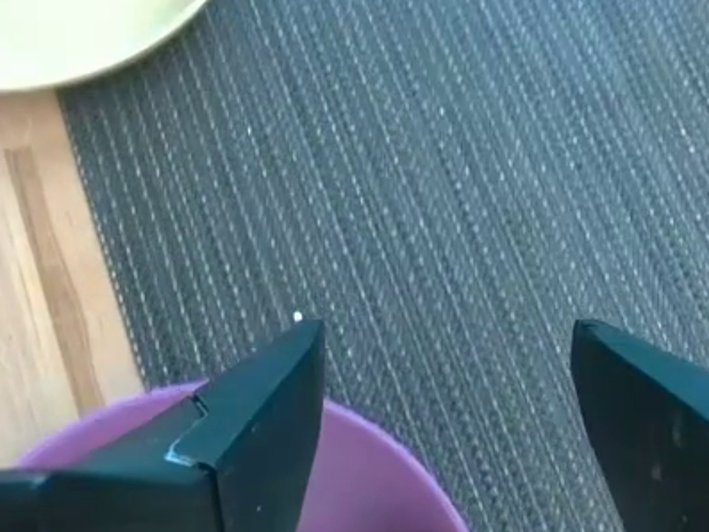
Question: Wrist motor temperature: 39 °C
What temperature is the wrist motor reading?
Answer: 39 °C

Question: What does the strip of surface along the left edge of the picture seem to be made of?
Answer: Light brown wood

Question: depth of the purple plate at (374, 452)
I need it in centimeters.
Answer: 21 centimeters

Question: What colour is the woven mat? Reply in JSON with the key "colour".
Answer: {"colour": "dark grey"}

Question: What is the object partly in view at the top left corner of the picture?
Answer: It looks like part of a pale, round dish, such as a plate or bowl.

